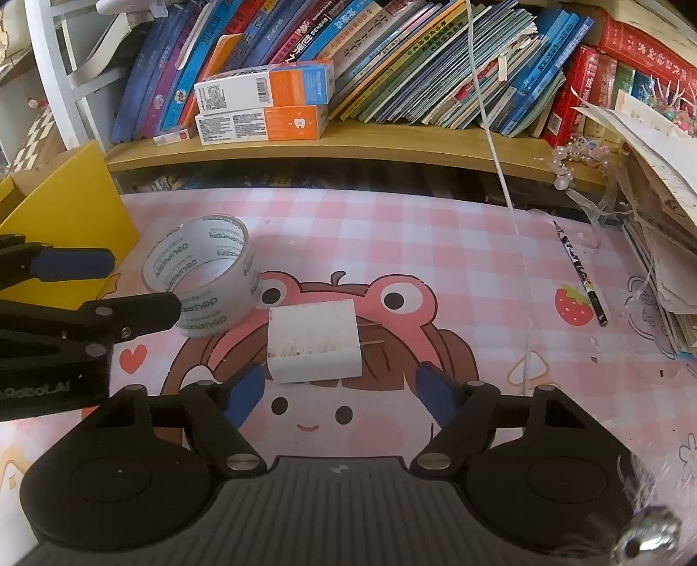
What's the depth to the pencil? -> 22 centimeters.
Teleop here, how wide is the white charger block so I can set the jaws? -> 5 centimeters.
